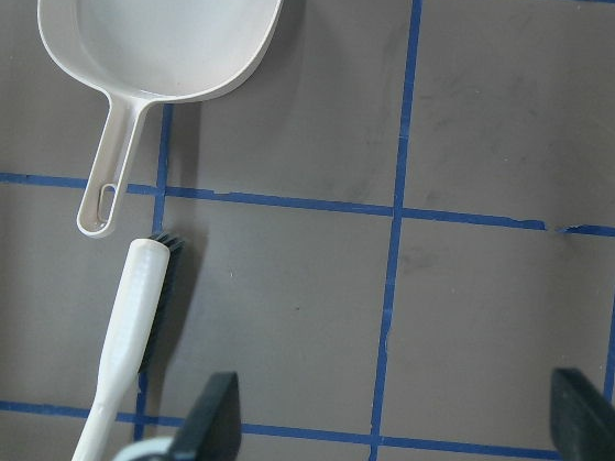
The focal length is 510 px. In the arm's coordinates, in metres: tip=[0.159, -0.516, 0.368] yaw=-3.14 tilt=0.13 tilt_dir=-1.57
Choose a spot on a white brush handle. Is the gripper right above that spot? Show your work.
White brush handle: at (147, 256)
Going straight down, the gripper lands at: (367, 268)
Gap right in the picture ≈ -0.202 m
Gap up in the picture ≈ 0.019 m
Picture right, in the arm's axes = (cos(yaw), sin(yaw)) = (cos(-3.14), sin(-3.14)) = (-1.000, -0.002)
Picture up, in the arm's axes = (-sin(yaw), cos(yaw)) = (0.002, -1.000)
Move = gap right × picture right + gap up × picture up = -0.202 × (-1.000, -0.002) + 0.019 × (0.002, -1.000) = (0.202, -0.019) m
Target = tip + move = (0.159, -0.516) + (0.202, -0.019) = (0.361, -0.535) m
Length of the move = √(0.202² + (-0.019)²) = 0.203 m
Lined up (within 0.02 m)? 0.203 ≥ 0.02, so no
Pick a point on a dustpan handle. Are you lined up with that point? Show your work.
Dustpan handle: at (106, 186)
Going straight down, the gripper lands at: (367, 268)
Gap right in the picture ≈ -0.234 m
Gap up in the picture ≈ 0.083 m
Picture right, in the arm's axes = (cos(yaw), sin(yaw)) = (cos(-3.14), sin(-3.14)) = (-1.000, -0.002)
Picture up, in the arm's axes = (-sin(yaw), cos(yaw)) = (0.002, -1.000)
Move = gap right × picture right + gap up × picture up = -0.234 × (-1.000, -0.002) + 0.083 × (0.002, -1.000) = (0.234, -0.083) m
Target = tip + move = (0.159, -0.516) + (0.234, -0.083) = (0.393, -0.599) m
Length of the move = √(0.234² + (-0.083)²) = 0.248 m
Lined up (within 0.02 m)? 0.248 ≥ 0.02, so no
